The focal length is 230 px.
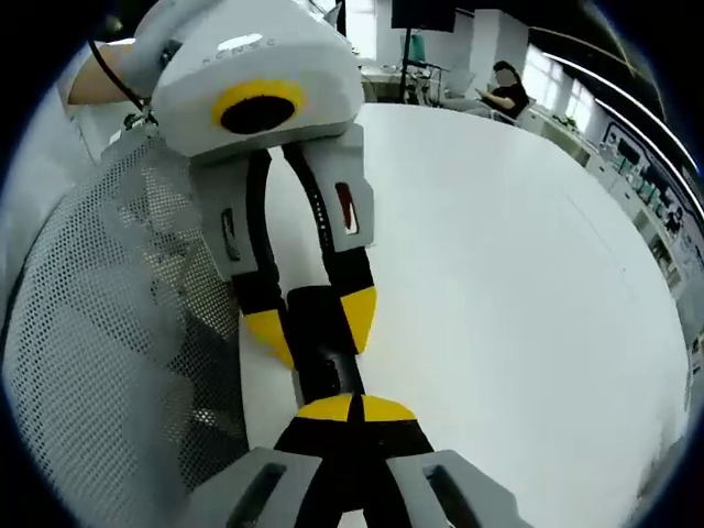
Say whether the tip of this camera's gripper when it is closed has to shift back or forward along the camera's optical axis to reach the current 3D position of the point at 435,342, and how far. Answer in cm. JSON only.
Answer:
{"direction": "forward", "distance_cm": 4.2}

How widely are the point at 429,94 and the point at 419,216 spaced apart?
1984 mm

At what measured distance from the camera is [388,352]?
0.543 ft

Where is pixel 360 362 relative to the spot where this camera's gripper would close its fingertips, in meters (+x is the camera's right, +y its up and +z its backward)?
(-0.006, -0.005, -0.034)

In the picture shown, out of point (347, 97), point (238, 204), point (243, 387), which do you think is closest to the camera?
point (347, 97)

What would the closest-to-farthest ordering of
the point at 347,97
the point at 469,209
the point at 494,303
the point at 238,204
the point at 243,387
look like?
the point at 347,97 → the point at 238,204 → the point at 243,387 → the point at 494,303 → the point at 469,209

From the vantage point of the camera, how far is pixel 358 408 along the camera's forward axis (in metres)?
0.098

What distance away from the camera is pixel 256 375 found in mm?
154

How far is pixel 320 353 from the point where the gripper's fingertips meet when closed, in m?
0.049

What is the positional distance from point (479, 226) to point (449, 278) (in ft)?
0.317

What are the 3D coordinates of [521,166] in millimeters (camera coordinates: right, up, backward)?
(367, 246, -361)

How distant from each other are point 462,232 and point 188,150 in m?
0.253

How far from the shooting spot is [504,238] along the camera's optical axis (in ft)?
0.766

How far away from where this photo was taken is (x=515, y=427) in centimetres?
12.4

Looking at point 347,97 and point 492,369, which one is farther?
point 492,369

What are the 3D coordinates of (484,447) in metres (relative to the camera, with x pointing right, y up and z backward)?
(0.099, -0.127, -0.120)

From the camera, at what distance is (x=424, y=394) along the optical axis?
0.147 m

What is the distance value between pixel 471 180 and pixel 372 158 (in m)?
0.156

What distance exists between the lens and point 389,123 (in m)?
0.420

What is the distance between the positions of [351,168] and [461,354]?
15.5 cm

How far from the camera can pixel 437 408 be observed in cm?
14.1

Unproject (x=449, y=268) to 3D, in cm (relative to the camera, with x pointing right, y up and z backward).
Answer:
(9.1, 1.0, -20.7)

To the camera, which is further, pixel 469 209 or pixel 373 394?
pixel 469 209

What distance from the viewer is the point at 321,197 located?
4.59 inches

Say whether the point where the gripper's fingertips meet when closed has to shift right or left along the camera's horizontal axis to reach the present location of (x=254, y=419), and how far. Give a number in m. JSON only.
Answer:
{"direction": "left", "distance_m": 0.083}

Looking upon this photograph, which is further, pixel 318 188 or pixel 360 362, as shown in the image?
pixel 360 362

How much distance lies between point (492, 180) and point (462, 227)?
15.9 centimetres
